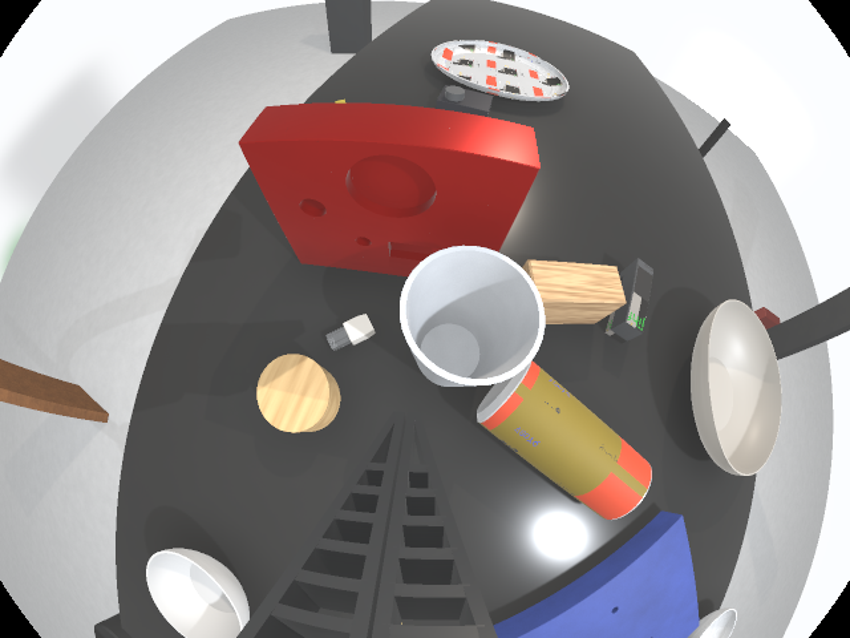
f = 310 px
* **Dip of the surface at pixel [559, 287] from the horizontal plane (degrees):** 0
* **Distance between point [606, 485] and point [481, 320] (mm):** 140
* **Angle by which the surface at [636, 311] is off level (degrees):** 1
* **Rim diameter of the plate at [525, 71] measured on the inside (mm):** 217
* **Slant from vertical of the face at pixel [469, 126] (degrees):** 90
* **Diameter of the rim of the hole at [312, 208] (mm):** 18
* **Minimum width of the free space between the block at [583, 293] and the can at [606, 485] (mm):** 34
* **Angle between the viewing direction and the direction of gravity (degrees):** 20
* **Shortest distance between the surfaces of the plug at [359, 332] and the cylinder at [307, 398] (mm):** 15
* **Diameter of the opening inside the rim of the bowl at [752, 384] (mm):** 176
